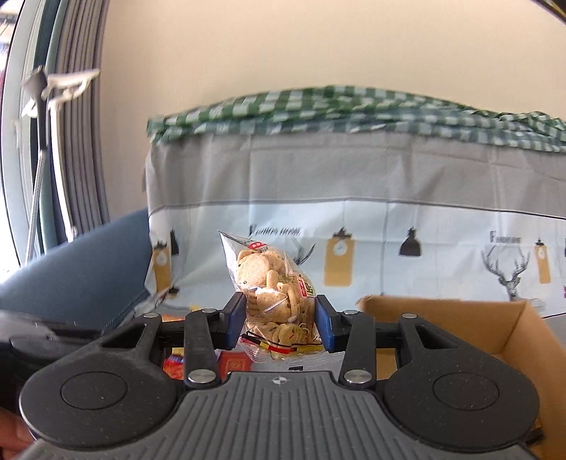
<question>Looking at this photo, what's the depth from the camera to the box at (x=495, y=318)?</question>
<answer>277 mm</answer>
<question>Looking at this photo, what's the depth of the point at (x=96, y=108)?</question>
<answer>757 mm</answer>
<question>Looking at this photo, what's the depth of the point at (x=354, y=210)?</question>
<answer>544 mm</answer>
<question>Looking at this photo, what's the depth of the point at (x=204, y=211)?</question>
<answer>612 mm</answer>
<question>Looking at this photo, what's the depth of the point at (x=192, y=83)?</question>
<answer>716 mm</answer>
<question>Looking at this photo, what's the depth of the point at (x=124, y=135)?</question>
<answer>802 mm</answer>
